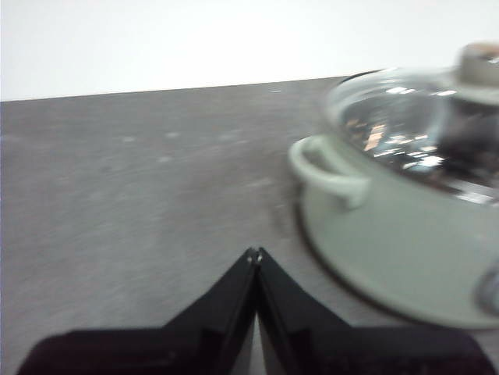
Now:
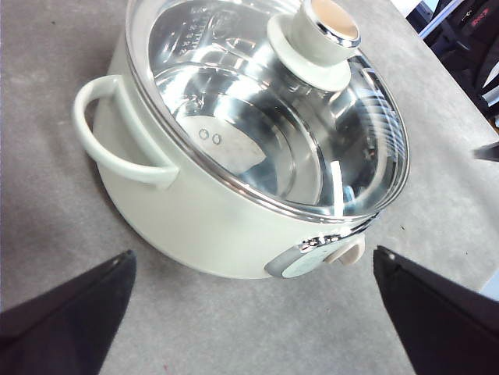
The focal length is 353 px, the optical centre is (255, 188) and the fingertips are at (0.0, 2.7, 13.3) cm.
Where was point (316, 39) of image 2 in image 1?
[487, 68]
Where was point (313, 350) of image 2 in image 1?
out of view
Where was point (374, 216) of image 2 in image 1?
out of view
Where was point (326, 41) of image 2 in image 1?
[496, 66]
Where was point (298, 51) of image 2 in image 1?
[474, 84]
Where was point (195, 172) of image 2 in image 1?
[386, 182]
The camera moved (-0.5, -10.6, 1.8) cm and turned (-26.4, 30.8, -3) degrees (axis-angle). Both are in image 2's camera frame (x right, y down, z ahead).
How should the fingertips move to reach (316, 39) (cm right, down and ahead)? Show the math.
In image 1: (487, 68)
Lens distortion: small
Without the rotation = (487, 68) rotated by (26.4, -30.8, 3) degrees = (307, -104)
Parallax in y = -104 − 39 = -143 px
Pixels from centre = -104 − 188 = -292 px
Depth = (focal length × move down − pixels from centre × move ahead) ÷ parallax = (353 × (-10.6) − (-292) × 1.8) ÷ (-143) = (-3741.8 − (-525.6)) ÷ (-143) = -3216.2 ÷ (-143) = 22.5 cm
Right of the camera = (x − centre x) × depth ÷ focal length = (316 − 255) × 22.5 ÷ 353 = 3.9 cm
Down from the camera = (y − centre y) × depth ÷ focal length = (39 − 188) × 22.5 ÷ 353 = -9.5 cm
Offset = (right, down, depth) − fingertips = (3.9, -9.5, 22.5) − (0.0, 2.7, 13.3) = (3.9, -12.2, 9.2) cm
Would closing now pinch that exact spot? no
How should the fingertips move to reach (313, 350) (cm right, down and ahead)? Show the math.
In image 1: out of view, so can't triangulate
Depth by eye ≈ 32.8 cm
Right of the camera = (x − centre x) × depth ÷ focal length = (313 − 255) × 32.8 ÷ 353 = 5.4 cm
Down from the camera = (y − centre y) × depth ÷ focal length = (350 − 188) × 32.8 ÷ 353 = 15.1 cm
Offset = (right, down, depth) − fingertips = (5.4, 15.1, 32.8) − (0.0, 2.7, 13.3) = (5.4, 12.4, 19.5) cm
Would closing now pinch that exact spot? no
